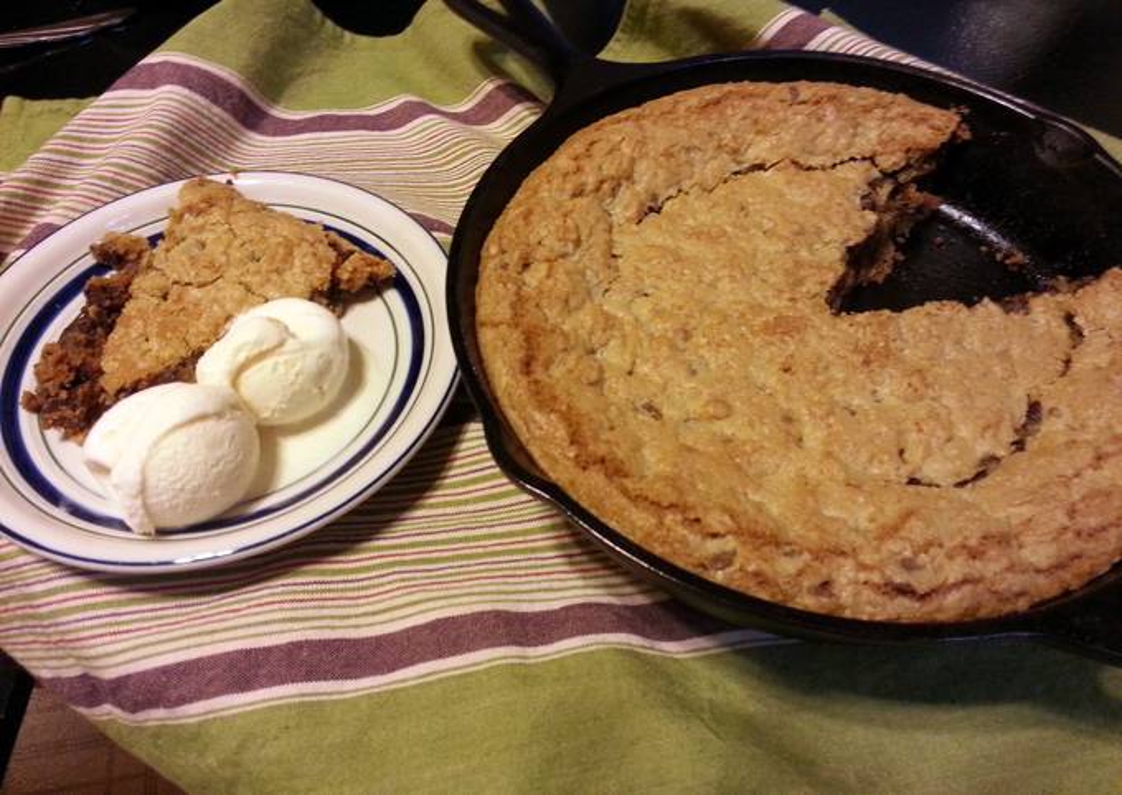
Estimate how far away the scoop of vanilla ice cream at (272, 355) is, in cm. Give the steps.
Edge pixels: (196, 364), (350, 364)
Physical span: about 6.7 cm
Apparent span = 350 - 196 = 154 px
Focal length: about 970 px
Depth = focal length * physical span / apparent span = 970 * 6.7 / 154 = 42.2 cm
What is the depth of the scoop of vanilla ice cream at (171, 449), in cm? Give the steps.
Edge pixels: (83, 454), (261, 454)
Physical span: about 7.2 cm
Apparent span = 261 - 83 = 178 px
Depth = focal length * physical span / apparent span = 970 * 7.2 / 178 = 39.2 cm
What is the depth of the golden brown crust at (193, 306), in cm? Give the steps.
Edge pixels: (25, 408), (359, 247)
Physical span: about 17.9 cm
Apparent span = sqrt((359 - 25)^2 + (408 - 247)^2) = 371 px
Depth = focal length * physical span / apparent span = 970 * 17.9 / 371 = 46.8 cm
